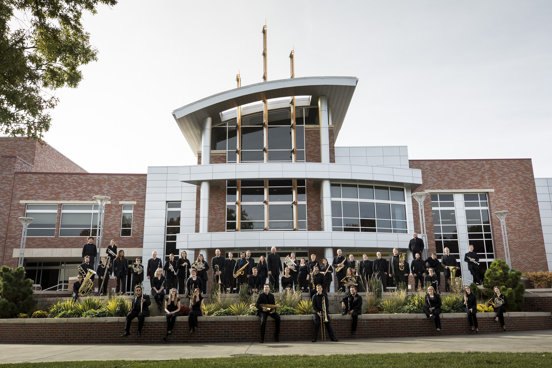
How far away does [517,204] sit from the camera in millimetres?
27703

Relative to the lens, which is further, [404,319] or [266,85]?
[266,85]

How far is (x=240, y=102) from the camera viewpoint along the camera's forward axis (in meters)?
24.9

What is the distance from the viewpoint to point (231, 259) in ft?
49.7

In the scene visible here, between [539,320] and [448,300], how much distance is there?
288 centimetres

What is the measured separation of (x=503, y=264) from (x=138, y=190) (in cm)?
2168

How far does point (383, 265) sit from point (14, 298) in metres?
12.4

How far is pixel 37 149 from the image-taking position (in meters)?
32.8

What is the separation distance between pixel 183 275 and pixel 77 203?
1592 cm

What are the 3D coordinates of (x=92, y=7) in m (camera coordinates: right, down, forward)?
(-4.17, -4.00, 9.33)

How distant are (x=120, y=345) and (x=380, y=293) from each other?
305 inches

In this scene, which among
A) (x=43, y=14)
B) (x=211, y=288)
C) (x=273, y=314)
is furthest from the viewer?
(x=211, y=288)

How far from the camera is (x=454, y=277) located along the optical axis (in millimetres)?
14336

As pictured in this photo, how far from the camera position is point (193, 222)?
25.2m

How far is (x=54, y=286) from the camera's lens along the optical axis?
81.2 ft

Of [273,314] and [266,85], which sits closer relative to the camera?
[273,314]

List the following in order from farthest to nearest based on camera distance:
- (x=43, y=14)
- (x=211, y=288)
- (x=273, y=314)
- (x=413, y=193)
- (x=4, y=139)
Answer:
(x=4, y=139), (x=413, y=193), (x=211, y=288), (x=273, y=314), (x=43, y=14)

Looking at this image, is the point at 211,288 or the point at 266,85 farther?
the point at 266,85

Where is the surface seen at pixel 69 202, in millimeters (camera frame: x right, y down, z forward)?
(-13586, 1220, 27062)

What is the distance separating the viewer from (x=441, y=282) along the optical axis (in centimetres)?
2417

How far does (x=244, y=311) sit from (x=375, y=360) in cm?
556

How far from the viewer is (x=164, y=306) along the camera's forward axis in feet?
39.5

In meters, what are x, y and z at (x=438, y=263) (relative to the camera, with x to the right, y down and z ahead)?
(5.89, 2.88, 14.88)
